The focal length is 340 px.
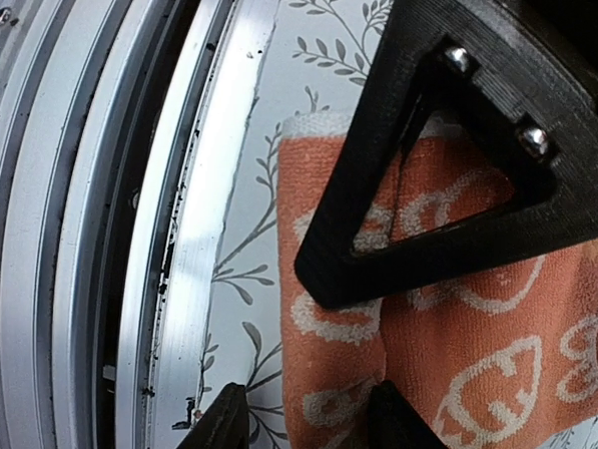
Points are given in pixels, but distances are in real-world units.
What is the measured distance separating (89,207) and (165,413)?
0.085 m

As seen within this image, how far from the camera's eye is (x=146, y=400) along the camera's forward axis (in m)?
0.120

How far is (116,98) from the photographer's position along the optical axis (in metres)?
0.105

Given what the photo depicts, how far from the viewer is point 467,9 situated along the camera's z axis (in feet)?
0.159

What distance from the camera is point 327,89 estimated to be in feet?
0.361

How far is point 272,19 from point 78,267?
118mm

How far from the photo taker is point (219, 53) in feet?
0.386

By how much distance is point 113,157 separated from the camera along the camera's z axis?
0.114m

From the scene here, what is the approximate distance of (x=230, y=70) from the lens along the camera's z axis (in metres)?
0.116

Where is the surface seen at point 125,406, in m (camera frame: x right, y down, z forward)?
(-0.075, 0.078, 0.120)

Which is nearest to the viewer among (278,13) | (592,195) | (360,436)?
(592,195)

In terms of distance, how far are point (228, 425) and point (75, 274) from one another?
75 mm

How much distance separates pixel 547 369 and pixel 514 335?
0.103ft

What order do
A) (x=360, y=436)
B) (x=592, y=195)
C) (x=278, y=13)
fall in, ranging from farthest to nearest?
(x=278, y=13) > (x=360, y=436) > (x=592, y=195)

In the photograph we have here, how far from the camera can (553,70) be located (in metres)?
0.043

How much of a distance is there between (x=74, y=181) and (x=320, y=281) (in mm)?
91

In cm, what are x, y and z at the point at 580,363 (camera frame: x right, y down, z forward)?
(11.8, 5.9, 10.1)

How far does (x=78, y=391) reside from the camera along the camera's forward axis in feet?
0.342

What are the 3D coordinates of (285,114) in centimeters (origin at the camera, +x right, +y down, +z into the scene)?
(-0.4, -3.6, 10.9)

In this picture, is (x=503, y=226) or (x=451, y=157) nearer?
(x=503, y=226)

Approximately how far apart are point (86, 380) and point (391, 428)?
0.115 m
